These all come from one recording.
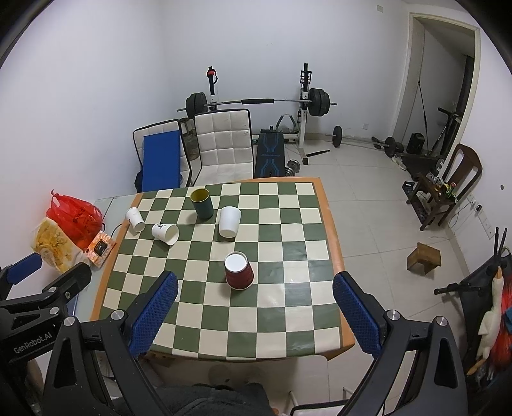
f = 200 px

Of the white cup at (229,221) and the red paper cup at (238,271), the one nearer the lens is the red paper cup.
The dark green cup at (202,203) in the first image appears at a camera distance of 71.1cm.
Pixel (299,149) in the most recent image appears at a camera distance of 221.8cm.
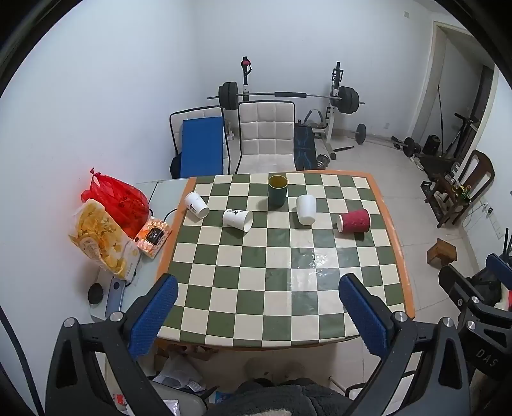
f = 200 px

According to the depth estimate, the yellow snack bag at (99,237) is 43.5cm from the camera.
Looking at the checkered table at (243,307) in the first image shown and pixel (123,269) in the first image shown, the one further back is pixel (123,269) in the first image shown.
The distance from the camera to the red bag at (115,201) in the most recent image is 57.2cm.
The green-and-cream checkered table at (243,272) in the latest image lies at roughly 58.4cm from the camera.
